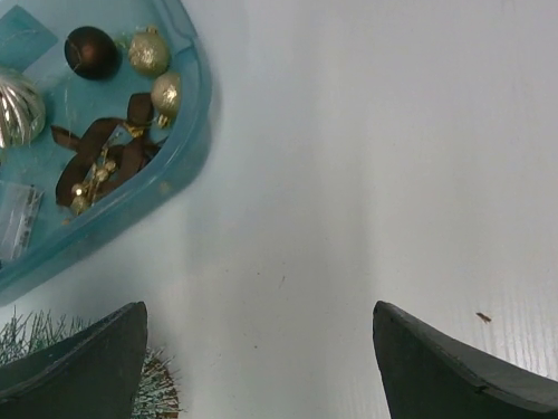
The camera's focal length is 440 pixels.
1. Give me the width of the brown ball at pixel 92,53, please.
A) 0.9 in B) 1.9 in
B)
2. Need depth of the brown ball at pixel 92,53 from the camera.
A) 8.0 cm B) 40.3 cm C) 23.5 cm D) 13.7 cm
B)
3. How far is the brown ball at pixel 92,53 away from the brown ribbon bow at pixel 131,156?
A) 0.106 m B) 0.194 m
A)
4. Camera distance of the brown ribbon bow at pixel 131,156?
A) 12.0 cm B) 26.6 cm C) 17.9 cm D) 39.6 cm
D)
